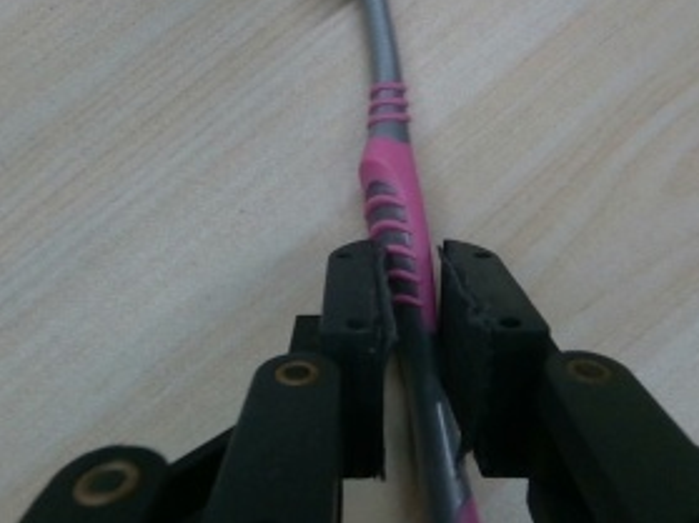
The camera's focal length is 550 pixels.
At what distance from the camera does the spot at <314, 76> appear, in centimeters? 11.9
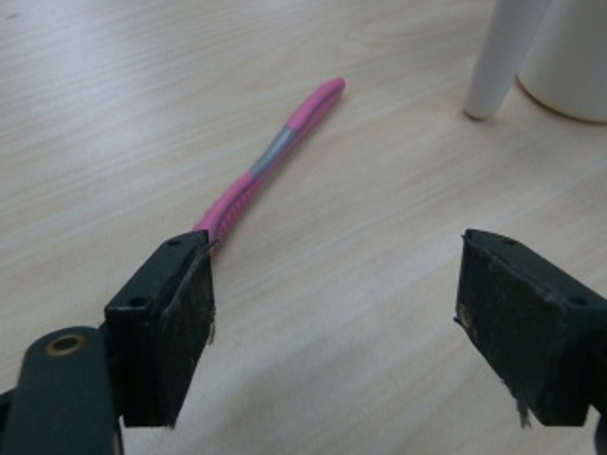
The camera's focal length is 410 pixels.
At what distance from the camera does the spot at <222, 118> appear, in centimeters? 20.2
